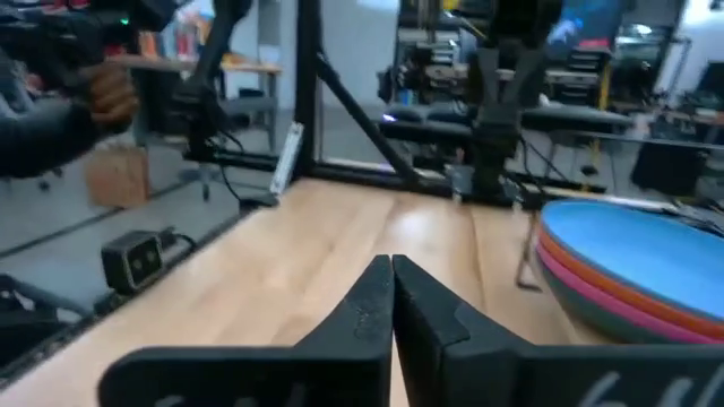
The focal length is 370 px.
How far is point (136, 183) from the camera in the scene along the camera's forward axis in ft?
7.166

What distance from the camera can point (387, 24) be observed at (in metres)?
4.605

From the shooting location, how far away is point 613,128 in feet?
3.143

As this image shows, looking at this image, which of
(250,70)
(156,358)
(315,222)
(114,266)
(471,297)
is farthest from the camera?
(250,70)

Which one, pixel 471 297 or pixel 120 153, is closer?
pixel 471 297

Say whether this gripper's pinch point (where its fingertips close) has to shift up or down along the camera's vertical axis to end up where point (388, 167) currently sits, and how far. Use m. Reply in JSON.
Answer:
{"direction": "up", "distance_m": 0.093}

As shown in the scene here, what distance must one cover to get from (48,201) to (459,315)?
2760mm

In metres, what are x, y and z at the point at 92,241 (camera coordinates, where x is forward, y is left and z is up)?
(1.751, 1.283, -0.175)

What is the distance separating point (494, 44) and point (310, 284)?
0.309 metres

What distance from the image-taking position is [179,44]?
2.220 metres

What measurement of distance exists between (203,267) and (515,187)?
1.767 feet

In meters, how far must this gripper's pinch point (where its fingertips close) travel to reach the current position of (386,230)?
0.421

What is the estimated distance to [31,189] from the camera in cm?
227.0

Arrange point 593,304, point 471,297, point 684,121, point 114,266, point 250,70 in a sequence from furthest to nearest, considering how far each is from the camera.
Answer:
point 684,121 → point 250,70 → point 471,297 → point 114,266 → point 593,304

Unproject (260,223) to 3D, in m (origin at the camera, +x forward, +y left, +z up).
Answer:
(0.516, 0.139, -0.026)

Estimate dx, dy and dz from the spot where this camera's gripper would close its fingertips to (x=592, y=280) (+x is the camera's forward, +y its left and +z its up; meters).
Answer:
(0.152, -0.154, -0.036)

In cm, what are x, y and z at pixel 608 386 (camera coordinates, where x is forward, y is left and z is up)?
(3.8, -2.6, -1.9)

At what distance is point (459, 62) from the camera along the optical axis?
0.405 metres

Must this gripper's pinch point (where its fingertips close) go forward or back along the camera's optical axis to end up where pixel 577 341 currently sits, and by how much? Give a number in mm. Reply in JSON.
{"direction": "forward", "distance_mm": 167}

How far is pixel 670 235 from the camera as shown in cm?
35.5

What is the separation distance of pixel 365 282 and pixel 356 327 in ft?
0.076

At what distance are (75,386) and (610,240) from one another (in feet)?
1.529

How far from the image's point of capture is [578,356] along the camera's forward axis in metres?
0.037

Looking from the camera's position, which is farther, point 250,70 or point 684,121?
point 684,121

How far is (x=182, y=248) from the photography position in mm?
427

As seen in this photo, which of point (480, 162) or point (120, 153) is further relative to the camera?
point (120, 153)

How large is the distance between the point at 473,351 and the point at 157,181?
9.190 feet
